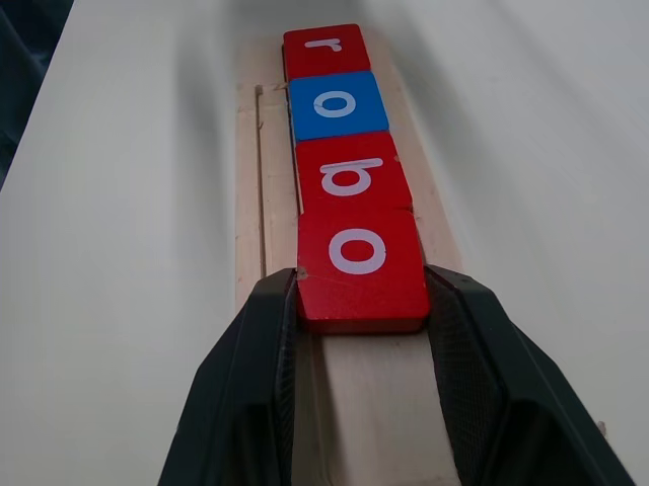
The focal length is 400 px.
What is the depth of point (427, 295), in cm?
9.0
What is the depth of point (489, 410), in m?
0.06
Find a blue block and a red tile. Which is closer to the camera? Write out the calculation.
Blue block: pixel (335, 105), depth: about 12.8 cm
Red tile: pixel (320, 51), depth: about 15.3 cm
Compare the depths: 12.8 < 15.3
Closer: blue block
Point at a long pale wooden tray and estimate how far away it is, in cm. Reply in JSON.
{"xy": [370, 427], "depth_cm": 8.9}
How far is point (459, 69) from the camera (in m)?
0.17
